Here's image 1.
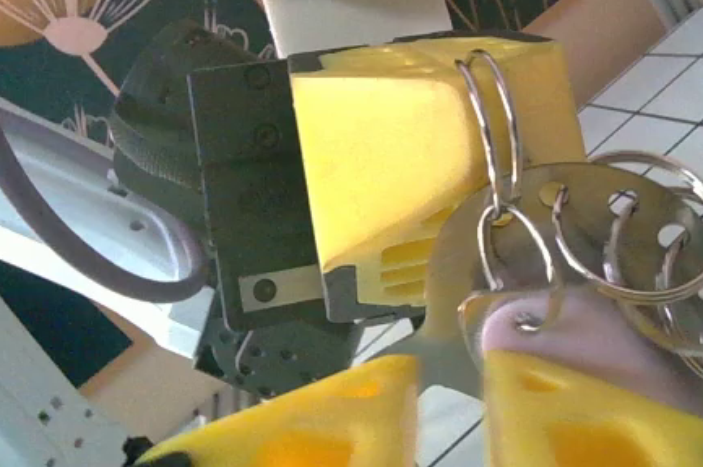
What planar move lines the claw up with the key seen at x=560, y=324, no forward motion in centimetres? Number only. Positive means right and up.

1.4, 1.3

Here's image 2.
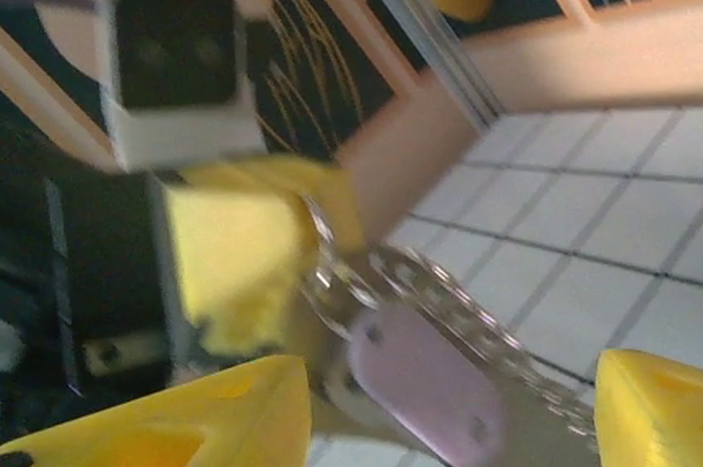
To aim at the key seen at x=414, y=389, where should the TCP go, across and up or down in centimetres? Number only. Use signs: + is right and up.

-0.8, -4.5

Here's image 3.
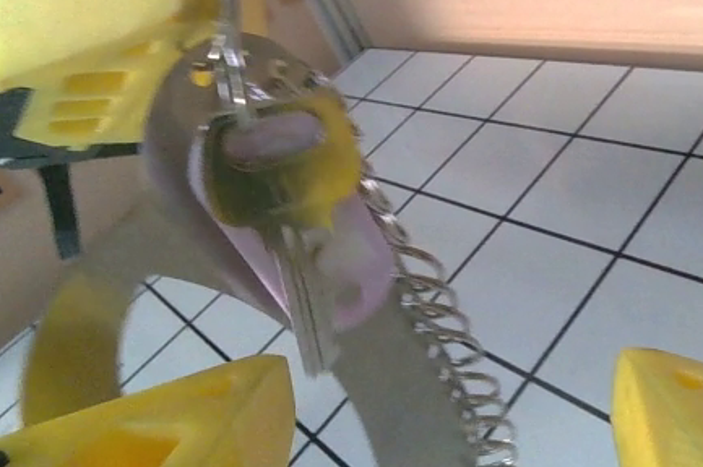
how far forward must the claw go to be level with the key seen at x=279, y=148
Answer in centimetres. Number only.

2.3

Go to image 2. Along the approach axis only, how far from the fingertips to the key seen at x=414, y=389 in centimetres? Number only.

4.1

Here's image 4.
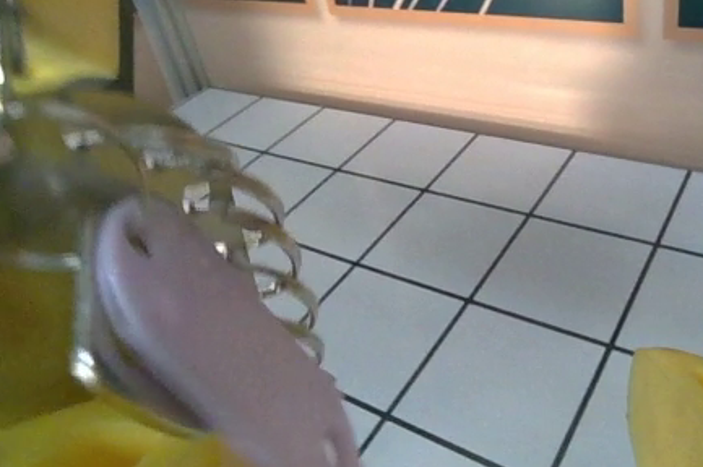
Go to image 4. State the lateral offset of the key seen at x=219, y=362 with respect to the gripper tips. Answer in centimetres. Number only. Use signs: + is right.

-2.7

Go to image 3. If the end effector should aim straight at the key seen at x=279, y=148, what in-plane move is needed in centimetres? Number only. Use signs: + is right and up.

-2.7, 2.7

